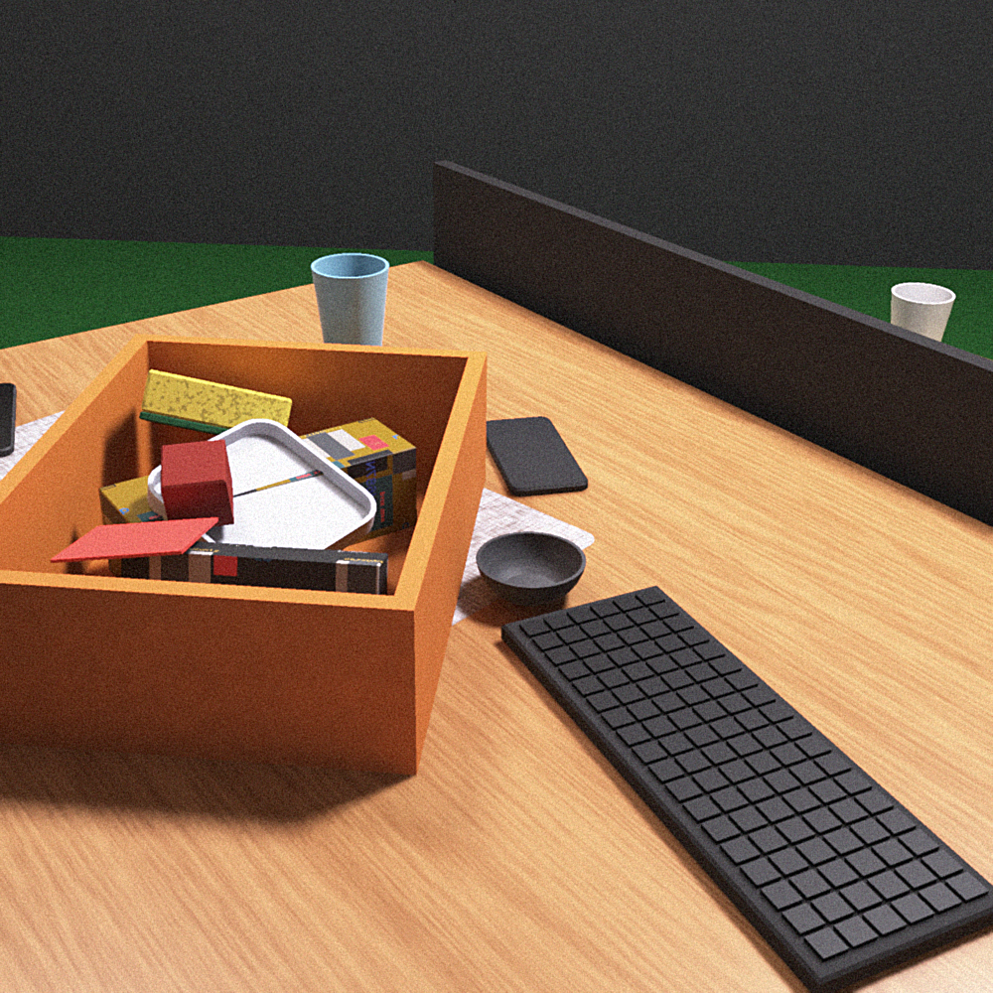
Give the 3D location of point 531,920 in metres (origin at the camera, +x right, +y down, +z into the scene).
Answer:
(0.019, 0.228, 0.730)

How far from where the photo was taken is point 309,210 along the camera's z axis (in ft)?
15.213

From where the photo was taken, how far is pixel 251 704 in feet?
2.695

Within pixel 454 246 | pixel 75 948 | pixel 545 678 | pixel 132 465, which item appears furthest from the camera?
pixel 454 246

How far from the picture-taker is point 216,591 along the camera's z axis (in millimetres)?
793

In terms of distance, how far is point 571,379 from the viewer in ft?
4.553

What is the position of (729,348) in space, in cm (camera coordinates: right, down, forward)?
(23.2, -14.8, 135.3)

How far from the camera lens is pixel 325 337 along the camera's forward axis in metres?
1.374

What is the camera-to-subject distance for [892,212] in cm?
451.5

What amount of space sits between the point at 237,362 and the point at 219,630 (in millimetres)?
397

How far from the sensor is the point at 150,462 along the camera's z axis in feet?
3.833

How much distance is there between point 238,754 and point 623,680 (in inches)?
9.94

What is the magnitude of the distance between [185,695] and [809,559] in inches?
20.02

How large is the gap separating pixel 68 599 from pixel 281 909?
0.726ft

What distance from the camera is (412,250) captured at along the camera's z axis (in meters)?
4.680

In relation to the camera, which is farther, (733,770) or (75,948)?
(733,770)

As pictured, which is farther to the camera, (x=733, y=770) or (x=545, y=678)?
(x=545, y=678)
